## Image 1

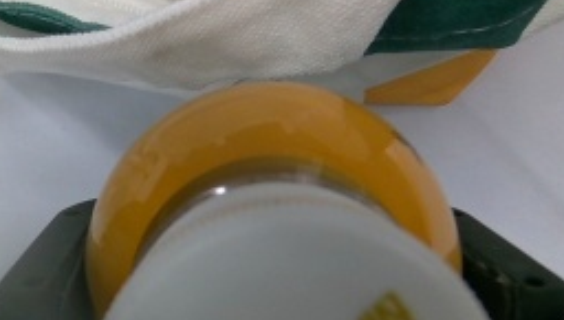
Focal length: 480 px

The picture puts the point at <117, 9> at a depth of 12.1 cm.
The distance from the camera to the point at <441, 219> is 8.6 cm.
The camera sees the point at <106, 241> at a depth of 7.5 cm.
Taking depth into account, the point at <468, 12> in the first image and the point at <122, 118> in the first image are 14.3 cm apart.
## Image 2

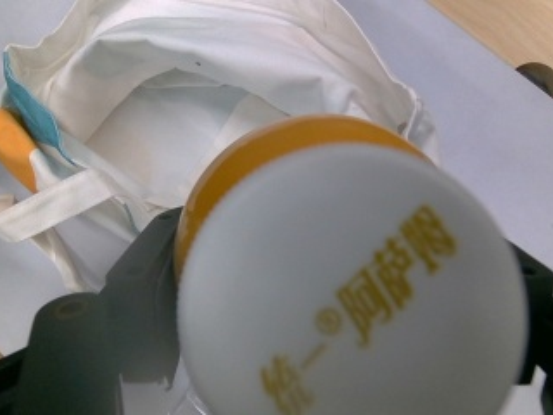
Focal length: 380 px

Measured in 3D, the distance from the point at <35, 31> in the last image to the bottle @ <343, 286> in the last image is 42.9 cm.
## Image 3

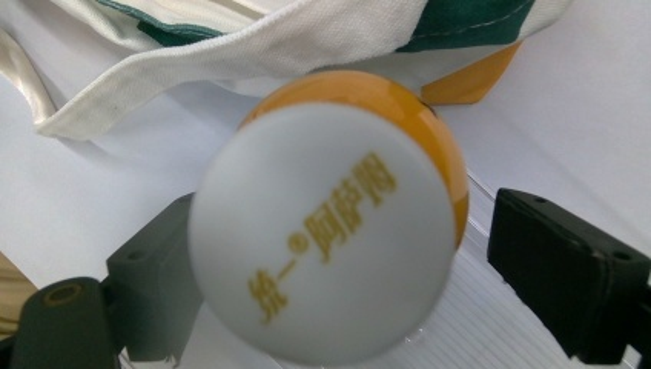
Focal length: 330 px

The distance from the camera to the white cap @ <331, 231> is 5.8 cm.
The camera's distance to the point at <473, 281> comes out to 20.2 cm.
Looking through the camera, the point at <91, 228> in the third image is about 22.5 cm away.
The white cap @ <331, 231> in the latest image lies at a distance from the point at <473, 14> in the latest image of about 8.3 cm.
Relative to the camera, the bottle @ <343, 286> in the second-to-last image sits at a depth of 6.1 cm.
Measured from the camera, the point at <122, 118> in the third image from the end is 19.9 cm away.
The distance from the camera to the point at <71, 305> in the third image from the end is 7.1 cm.
